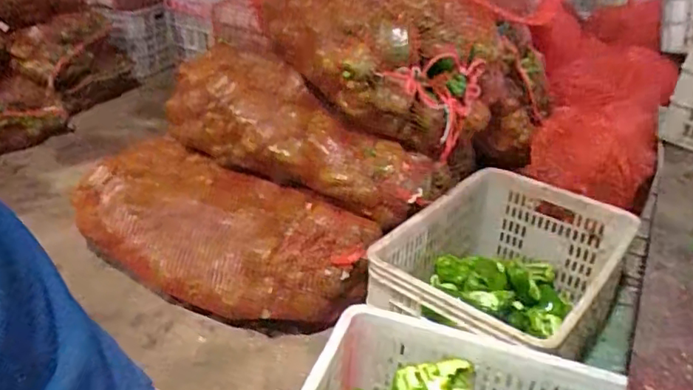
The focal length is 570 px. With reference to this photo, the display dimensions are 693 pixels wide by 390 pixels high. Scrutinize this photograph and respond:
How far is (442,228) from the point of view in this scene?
1.141 m

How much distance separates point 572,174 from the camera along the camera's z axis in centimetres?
139.5

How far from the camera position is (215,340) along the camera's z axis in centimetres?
120.2

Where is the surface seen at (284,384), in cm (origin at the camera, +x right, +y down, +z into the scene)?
(-12.0, 36.8, 109.9)

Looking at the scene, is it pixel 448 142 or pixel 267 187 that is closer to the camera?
pixel 448 142

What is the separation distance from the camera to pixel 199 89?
1.404 meters

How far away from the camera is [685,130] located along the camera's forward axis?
4.015ft

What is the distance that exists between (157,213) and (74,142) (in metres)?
0.734

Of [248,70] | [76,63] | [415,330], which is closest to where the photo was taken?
[415,330]

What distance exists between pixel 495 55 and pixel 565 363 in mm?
677

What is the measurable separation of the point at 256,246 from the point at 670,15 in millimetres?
1336

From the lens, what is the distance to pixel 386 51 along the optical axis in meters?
1.106

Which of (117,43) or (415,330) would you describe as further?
(117,43)

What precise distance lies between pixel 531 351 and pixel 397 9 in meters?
0.708

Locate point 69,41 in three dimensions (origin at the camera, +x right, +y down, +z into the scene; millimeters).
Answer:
(-995, -551, 2035)

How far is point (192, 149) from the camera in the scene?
1463 mm

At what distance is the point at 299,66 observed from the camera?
51.81 inches

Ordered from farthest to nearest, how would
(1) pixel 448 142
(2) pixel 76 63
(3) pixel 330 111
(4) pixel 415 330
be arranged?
1. (2) pixel 76 63
2. (3) pixel 330 111
3. (1) pixel 448 142
4. (4) pixel 415 330

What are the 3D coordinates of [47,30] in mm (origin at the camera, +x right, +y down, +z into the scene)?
(-1051, -578, 1991)

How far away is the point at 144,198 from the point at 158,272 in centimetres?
20.8

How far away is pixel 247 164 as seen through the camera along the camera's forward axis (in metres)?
1.340

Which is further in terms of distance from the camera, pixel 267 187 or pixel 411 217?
pixel 267 187

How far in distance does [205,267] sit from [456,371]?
0.611 metres
